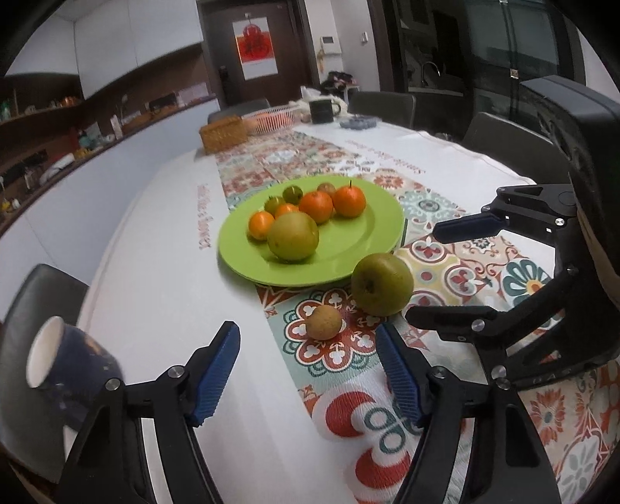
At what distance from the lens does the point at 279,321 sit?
20.0cm

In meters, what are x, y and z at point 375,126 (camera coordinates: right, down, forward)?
(0.222, -0.447, 0.667)

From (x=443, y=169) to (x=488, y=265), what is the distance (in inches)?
10.43

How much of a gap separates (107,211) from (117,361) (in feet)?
4.501

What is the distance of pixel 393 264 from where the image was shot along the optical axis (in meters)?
0.164

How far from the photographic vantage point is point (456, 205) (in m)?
0.286

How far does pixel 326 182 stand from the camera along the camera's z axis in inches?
12.17

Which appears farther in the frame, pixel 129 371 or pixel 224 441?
pixel 129 371

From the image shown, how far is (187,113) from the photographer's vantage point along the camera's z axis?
4.418 feet

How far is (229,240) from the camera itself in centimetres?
26.6

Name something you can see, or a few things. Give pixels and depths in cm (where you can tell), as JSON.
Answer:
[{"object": "white basket", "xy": [271, 118], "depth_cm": 74.3}, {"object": "small brown kiwi", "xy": [324, 322], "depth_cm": 16.8}, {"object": "wicker box", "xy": [225, 133], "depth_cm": 69.3}, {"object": "green plate", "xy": [372, 247]}, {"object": "dark blue mug", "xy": [66, 368]}, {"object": "black mug", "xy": [322, 110], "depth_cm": 74.4}]

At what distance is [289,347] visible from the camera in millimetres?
180

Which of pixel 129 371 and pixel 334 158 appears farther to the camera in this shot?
pixel 334 158

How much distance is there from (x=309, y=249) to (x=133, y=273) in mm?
276

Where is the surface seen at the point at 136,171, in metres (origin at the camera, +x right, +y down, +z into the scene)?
(-1.332, -0.717, 1.412)

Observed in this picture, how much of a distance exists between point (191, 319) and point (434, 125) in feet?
8.408

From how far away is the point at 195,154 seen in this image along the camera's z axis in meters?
0.806

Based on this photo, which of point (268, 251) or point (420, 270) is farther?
point (268, 251)
